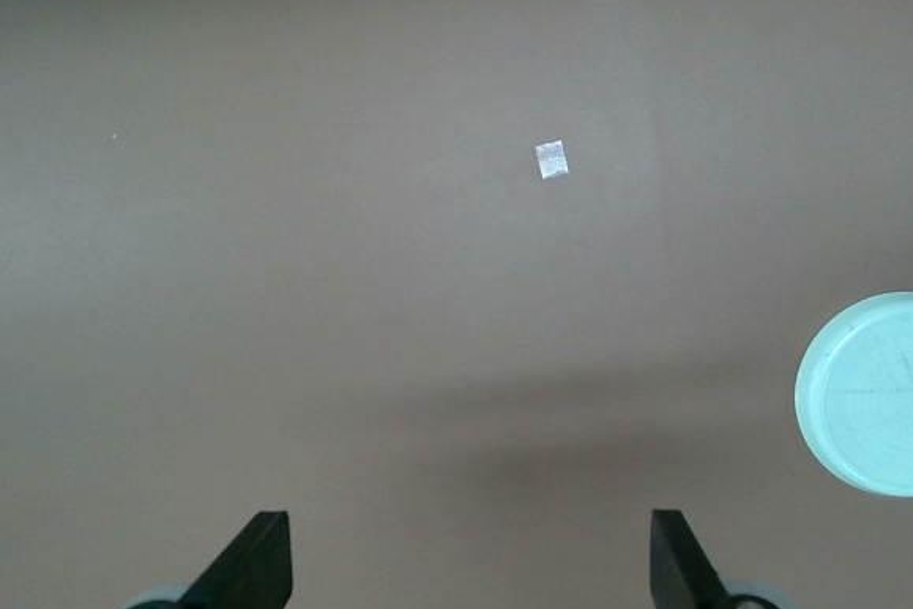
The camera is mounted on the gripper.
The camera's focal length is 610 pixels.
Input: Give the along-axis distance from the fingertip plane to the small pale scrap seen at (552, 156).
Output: 39 cm
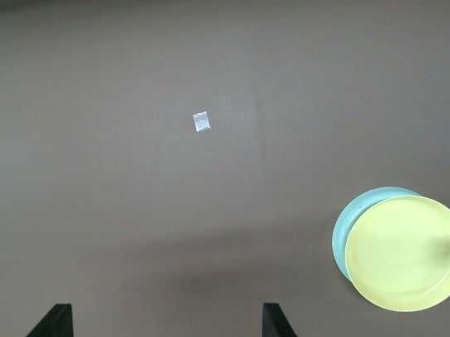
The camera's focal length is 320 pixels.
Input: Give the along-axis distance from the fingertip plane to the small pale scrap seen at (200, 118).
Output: 39 cm
